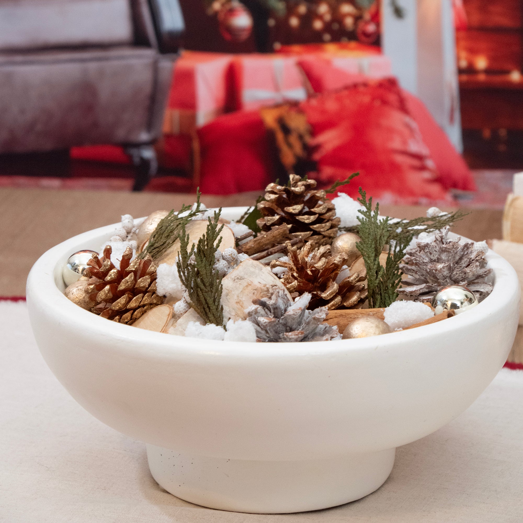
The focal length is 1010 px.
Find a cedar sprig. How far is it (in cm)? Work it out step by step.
Position in the image: (373, 251)
Opposite edges: (360, 187), (387, 306)
Apparent span = √((387 - 360)² + (306 - 187)²) = 122 px
Physical span ≈ 8.2 cm
Depth = focal length × physical span / apparent span = 1010 × 8.2 / 122 = 67.9 cm
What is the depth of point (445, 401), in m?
0.579
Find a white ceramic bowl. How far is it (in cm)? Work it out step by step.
Position in the image: (268, 394)
Opposite edges: (56, 376), (470, 401)
Apparent span = √((470 - 56)² + (401 - 376)²) = 415 px
Physical span ≈ 23.3 cm
Depth = focal length × physical span / apparent span = 1010 × 23.3 / 415 = 56.7 cm
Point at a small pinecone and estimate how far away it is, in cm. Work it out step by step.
Position in the image: (320, 277)
Opposite edges: (273, 260), (364, 298)
Apparent span = √((364 - 273)² + (298 - 260)²) = 99 px
Physical span ≈ 6.3 cm
Depth = focal length × physical span / apparent span = 1010 × 6.3 / 99 = 64.3 cm
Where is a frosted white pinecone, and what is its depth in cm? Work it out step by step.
Position in the image: (289, 320)
Opposite edges: (245, 311), (337, 329)
Apparent span = √((337 - 245)² + (329 - 311)²) = 94 px
Physical span ≈ 5.4 cm
Depth = focal length × physical span / apparent span = 1010 × 5.4 / 94 = 58.0 cm
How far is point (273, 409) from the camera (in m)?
0.548
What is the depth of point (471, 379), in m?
0.583
